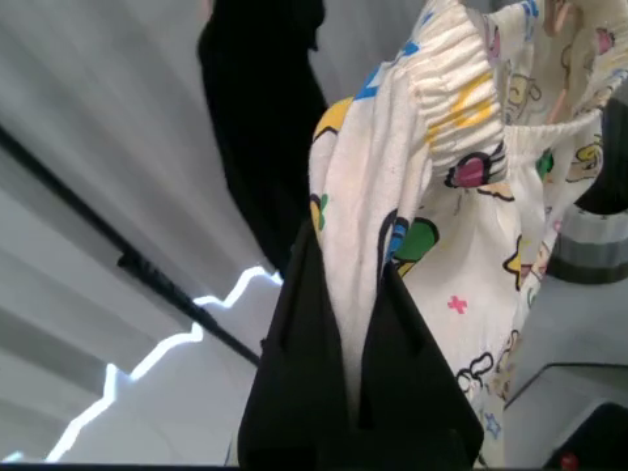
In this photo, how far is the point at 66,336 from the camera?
124.0 cm

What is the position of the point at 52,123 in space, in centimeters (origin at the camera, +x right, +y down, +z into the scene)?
(-59.4, -25.5, 93.6)

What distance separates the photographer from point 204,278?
1420mm

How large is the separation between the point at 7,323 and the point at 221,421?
65.4cm

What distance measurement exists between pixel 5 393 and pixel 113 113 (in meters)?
0.90

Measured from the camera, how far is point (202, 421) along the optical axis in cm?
126.3

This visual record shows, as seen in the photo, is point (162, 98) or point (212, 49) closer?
point (212, 49)

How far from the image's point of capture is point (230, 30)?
525 mm

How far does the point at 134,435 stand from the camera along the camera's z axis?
129.5 centimetres

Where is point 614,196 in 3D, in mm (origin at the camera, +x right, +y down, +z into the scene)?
(812, -104, 1174)

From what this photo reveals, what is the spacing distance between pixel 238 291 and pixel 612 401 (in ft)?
3.47

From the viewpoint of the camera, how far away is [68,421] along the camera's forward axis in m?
1.40

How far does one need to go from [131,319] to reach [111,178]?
0.50m

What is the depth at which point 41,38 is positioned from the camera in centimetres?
82.3

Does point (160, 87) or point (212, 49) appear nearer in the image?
point (212, 49)

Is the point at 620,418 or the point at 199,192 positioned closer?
the point at 620,418

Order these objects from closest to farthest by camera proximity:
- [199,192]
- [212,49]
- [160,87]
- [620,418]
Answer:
[212,49] → [620,418] → [160,87] → [199,192]

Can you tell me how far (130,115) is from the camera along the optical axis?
1018mm

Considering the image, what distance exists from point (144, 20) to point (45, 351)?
97.1 cm

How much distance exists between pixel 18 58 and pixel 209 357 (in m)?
0.96

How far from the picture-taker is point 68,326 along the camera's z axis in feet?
4.00

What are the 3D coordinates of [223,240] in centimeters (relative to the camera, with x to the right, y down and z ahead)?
(-30.0, 1.5, 138.5)

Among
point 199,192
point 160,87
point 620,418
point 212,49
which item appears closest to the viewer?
point 212,49
